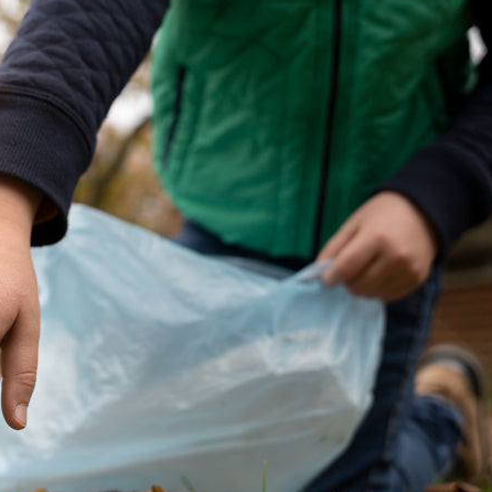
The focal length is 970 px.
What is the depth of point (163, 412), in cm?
61.1
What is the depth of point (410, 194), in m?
0.584
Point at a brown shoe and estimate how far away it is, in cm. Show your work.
Location: (462, 395)
Edge pixels: (440, 344), (484, 478)
Span in pixels = sqrt((484 - 440)^2 + (478 - 344)^2) = 141 px
True span ≈ 12.8 cm
Distance = focal length * true span / span in pixels = 970 * 12.8 / 141 = 88.1 cm
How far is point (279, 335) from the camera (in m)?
0.608
